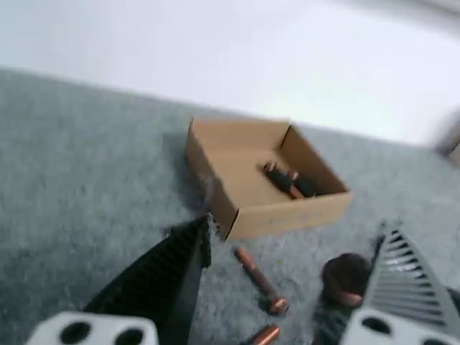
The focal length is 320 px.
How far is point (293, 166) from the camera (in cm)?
46.0
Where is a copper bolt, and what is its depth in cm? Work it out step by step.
Pixel: (278, 305)
Edge pixels: (235, 253), (283, 313)
Apparent size = √((283 − 235)² + (313 − 253)²) = 77 px
Physical size ≈ 7.0 cm
Depth = focal length × physical size ÷ apparent size = 320 × 7.0 ÷ 77 = 29.1 cm
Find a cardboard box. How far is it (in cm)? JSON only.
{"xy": [226, 149], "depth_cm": 45.1}
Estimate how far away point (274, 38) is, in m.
0.476
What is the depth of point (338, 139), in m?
0.564
